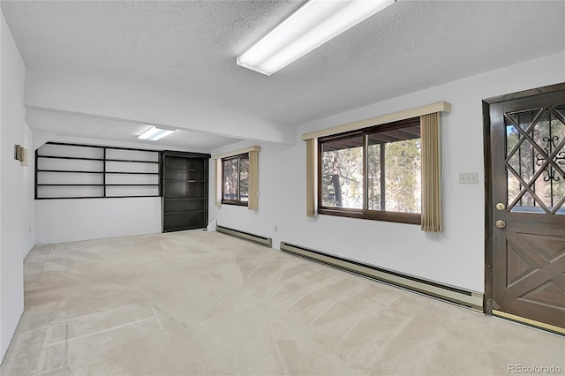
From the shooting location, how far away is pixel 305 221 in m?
4.73

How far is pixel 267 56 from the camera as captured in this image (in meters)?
2.23

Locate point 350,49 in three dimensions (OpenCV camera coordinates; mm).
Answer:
(564, -1153, 2238)

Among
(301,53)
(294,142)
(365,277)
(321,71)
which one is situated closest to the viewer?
(301,53)

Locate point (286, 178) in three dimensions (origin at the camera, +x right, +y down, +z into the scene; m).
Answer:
(0.08, -0.18, 5.19)

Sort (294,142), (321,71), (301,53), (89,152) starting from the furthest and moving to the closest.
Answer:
(89,152)
(294,142)
(321,71)
(301,53)

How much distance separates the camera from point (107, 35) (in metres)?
2.05

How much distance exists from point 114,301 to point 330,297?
2.32m

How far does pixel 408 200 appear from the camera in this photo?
133 inches

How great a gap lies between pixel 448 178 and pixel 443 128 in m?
0.57

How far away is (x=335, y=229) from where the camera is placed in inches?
165

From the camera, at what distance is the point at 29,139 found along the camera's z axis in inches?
195

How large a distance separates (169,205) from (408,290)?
6.18 m

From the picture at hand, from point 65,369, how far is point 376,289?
2.97 metres

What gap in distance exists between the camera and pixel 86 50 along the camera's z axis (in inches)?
89.3

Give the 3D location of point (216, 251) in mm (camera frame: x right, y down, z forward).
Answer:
(-1263, 1212, 5152)

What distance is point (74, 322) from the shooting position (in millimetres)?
2396

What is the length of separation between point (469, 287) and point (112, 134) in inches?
261

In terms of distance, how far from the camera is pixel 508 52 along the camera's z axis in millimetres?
2293

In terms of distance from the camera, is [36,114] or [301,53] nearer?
[301,53]

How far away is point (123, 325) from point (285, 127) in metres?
3.58

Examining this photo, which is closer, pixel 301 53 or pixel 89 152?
pixel 301 53

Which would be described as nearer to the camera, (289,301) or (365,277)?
(289,301)
